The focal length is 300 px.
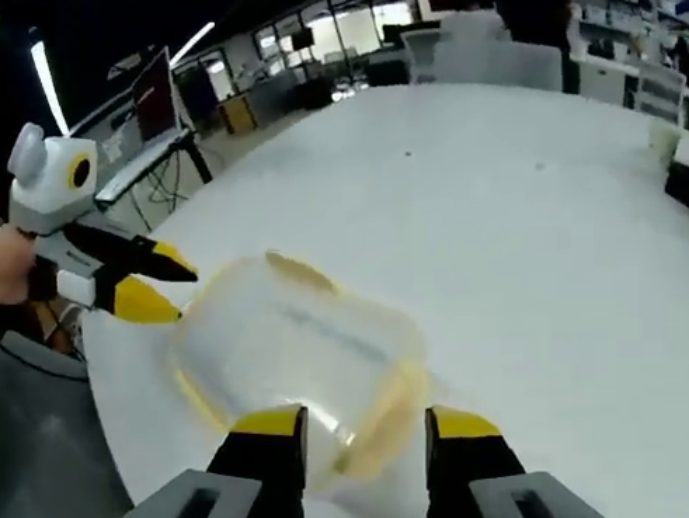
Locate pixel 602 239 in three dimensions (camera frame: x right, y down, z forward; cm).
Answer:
(26.1, -2.6, 21.8)

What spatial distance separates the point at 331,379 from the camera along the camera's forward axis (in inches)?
8.38

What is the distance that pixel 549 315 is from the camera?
189mm

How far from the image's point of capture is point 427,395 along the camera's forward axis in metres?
0.181

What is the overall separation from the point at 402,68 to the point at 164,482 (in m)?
4.900

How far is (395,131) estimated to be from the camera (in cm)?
55.4

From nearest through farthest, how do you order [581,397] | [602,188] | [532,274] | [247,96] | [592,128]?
[581,397] < [532,274] < [602,188] < [592,128] < [247,96]

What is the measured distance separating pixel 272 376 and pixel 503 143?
0.463 metres

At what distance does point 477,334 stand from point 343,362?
0.106 meters

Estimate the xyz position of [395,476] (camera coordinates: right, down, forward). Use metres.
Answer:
(0.030, 0.134, 0.146)

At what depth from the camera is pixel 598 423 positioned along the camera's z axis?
4.60 inches

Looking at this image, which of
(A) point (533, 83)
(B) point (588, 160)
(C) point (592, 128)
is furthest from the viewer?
(A) point (533, 83)

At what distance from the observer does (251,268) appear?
0.348 m

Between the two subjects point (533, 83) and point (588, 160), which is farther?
point (533, 83)

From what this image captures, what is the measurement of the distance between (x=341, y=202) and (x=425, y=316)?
21.7cm

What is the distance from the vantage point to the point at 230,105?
4.588 m

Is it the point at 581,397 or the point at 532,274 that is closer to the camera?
the point at 581,397

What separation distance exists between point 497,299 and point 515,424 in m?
0.104

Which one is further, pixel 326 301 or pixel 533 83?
pixel 533 83

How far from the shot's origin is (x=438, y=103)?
2.125ft

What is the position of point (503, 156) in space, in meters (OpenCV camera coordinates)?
(0.231, -0.156, 0.378)

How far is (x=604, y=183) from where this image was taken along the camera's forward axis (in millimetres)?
276

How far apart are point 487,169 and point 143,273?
0.418 m
